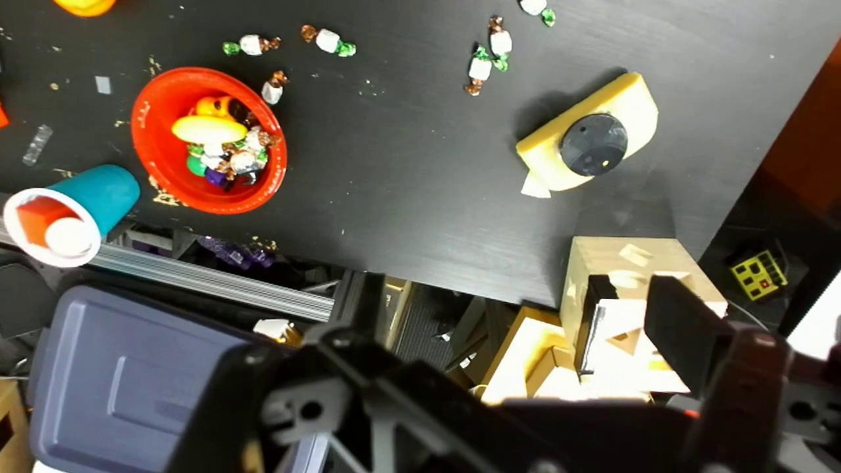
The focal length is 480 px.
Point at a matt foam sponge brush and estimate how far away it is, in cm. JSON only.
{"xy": [633, 107], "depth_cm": 52.4}
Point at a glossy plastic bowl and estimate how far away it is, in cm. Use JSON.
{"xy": [226, 202], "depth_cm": 59.0}
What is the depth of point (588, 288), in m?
0.579
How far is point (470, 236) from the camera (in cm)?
66.6
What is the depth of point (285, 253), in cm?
69.0
